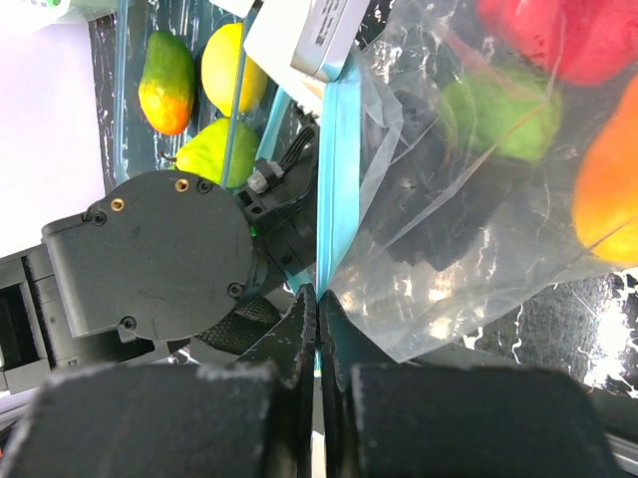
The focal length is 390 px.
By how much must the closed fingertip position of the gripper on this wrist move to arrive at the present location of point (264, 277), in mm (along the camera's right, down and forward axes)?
(-27, -2, 44)

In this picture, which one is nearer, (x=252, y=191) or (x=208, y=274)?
(x=208, y=274)

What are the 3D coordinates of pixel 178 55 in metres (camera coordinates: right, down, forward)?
(-0.177, -0.232, 0.476)

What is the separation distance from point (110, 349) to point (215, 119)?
1.309ft

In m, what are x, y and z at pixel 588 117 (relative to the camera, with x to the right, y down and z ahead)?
(0.166, -0.079, 0.241)

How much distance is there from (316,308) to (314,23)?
10.2 cm

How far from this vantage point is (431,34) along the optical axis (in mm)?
302

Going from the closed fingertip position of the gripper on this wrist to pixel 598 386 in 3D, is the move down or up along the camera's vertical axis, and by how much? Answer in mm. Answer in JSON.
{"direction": "down", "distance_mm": 81}

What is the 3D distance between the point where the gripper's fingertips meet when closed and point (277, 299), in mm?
334

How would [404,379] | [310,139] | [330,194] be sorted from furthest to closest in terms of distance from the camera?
[310,139] > [330,194] > [404,379]

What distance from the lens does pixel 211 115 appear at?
50.1cm

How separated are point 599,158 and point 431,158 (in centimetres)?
11.3

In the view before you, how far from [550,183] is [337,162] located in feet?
0.640

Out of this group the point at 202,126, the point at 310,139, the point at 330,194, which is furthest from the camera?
the point at 202,126

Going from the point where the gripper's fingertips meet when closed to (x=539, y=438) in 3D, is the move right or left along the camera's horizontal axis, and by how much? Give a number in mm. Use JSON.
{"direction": "right", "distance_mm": 19}

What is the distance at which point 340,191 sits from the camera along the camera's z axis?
134 millimetres

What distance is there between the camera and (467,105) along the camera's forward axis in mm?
291

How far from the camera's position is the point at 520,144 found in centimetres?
26.6

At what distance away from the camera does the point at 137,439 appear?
3.1cm

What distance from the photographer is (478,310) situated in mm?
309

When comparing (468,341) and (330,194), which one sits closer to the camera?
(330,194)

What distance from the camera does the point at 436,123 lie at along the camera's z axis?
30.8cm

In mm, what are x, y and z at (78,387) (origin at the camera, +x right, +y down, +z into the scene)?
(-21, 12, 33)

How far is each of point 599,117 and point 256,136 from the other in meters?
0.317

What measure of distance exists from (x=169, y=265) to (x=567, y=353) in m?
0.278

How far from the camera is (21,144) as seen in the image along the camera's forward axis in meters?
0.700

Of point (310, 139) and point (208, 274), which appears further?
point (310, 139)
